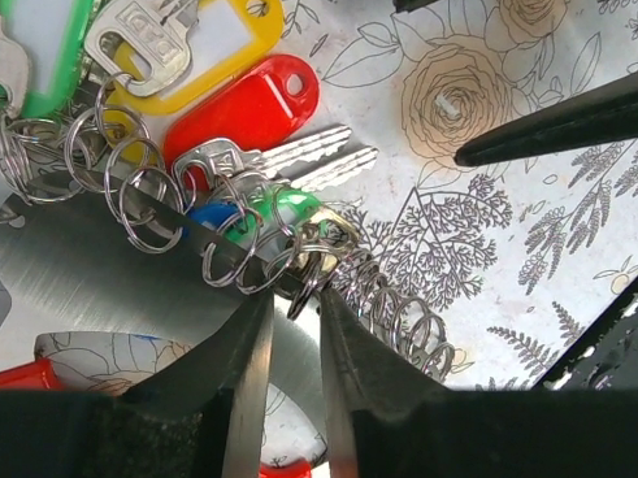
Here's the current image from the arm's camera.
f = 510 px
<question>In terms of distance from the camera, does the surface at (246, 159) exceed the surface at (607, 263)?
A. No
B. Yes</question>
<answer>A</answer>
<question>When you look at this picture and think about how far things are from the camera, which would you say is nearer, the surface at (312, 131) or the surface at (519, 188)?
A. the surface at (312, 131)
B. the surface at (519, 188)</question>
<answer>A</answer>
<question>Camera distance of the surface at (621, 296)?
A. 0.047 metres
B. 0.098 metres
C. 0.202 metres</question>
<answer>C</answer>
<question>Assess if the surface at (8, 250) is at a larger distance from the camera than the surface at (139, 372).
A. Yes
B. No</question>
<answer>B</answer>
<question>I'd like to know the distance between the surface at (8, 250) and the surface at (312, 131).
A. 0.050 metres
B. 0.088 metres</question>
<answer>B</answer>
